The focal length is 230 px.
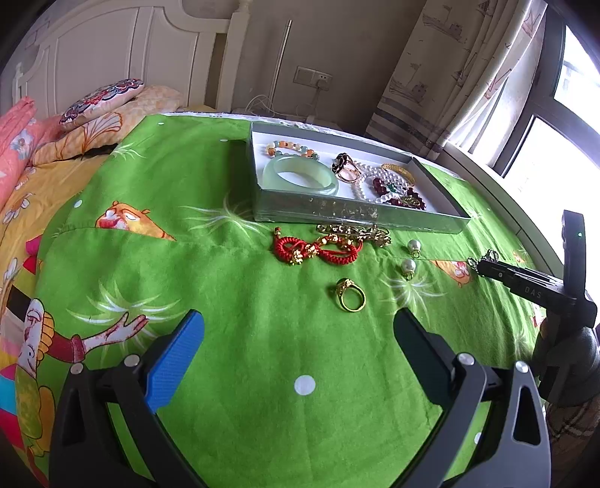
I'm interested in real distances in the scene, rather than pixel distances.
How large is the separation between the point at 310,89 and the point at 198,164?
946mm

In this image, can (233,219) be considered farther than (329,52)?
No

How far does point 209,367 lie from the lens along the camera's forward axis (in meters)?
0.11

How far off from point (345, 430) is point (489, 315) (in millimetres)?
208

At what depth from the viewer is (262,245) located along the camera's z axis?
0.17 metres

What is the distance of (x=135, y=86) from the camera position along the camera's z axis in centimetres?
53.4

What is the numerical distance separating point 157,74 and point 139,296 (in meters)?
1.08

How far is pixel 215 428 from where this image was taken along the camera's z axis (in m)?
0.08

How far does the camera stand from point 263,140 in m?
0.29

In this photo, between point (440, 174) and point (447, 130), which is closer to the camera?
point (440, 174)

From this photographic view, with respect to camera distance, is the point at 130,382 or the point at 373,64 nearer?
the point at 130,382

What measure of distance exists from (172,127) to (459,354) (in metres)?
0.41

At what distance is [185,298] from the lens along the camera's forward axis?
127 millimetres

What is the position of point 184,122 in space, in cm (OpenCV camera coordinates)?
(-19.1, -20.7, 31.1)

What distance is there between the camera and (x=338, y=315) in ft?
0.49

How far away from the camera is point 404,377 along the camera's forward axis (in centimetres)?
12.6

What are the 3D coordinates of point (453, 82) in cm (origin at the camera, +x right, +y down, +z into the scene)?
(55.5, -59.1, 52.6)

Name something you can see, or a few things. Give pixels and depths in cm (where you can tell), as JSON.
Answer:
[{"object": "grey box", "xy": [356, 217], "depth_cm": 20.8}, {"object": "gold ring", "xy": [350, 296]}, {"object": "red cord bracelet", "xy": [317, 252]}, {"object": "jade bangle", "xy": [300, 176]}, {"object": "pink quilt", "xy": [22, 142]}]
